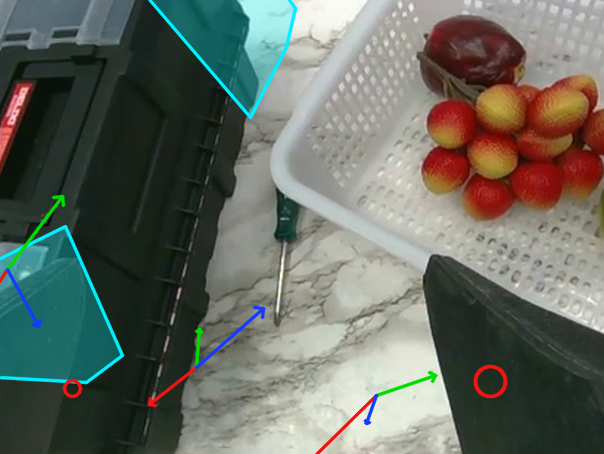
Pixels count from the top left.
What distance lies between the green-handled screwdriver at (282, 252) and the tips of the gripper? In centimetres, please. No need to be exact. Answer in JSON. {"answer_cm": 38}
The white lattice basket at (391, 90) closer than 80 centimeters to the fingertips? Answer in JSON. {"answer": true}
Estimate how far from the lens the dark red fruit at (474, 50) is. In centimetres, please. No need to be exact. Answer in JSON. {"answer_cm": 47}
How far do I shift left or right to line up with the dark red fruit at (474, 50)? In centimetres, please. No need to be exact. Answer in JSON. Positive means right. {"right_cm": 17}
